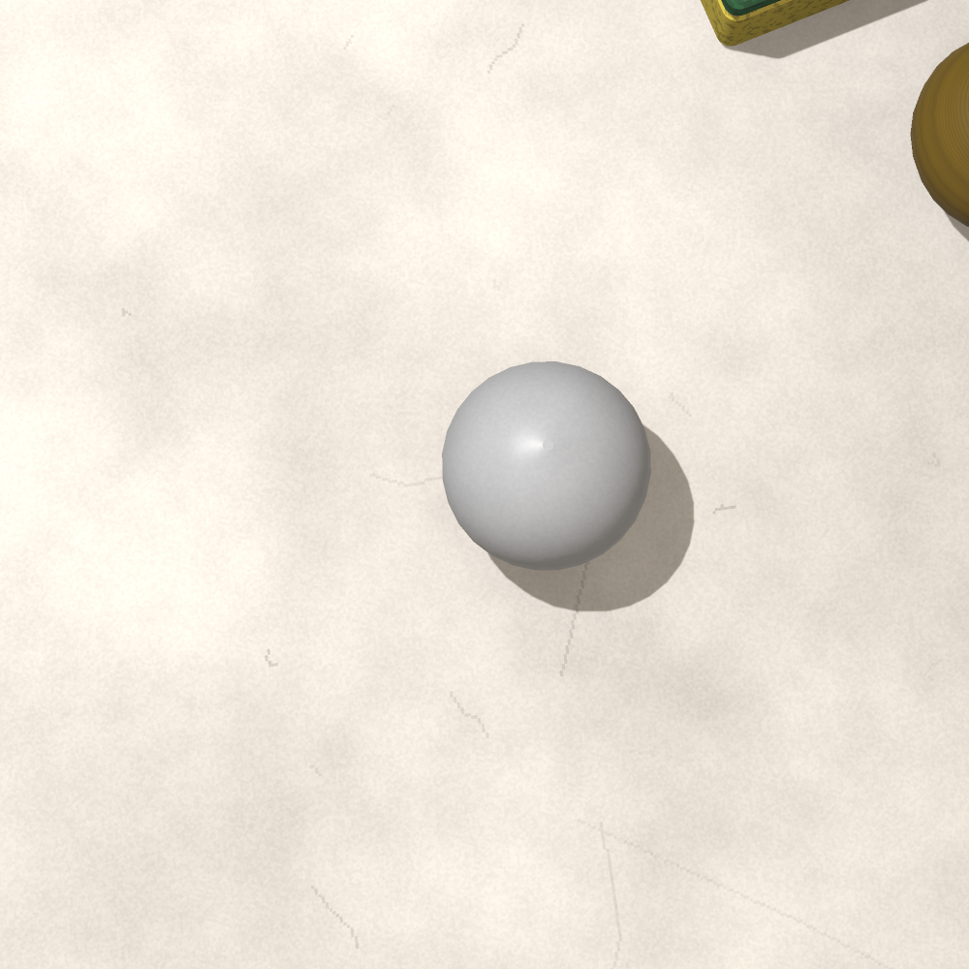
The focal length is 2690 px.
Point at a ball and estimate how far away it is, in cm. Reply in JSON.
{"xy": [546, 465], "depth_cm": 52.9}
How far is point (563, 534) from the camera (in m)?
0.535
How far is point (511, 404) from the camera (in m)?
0.535
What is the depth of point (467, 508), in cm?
53.9
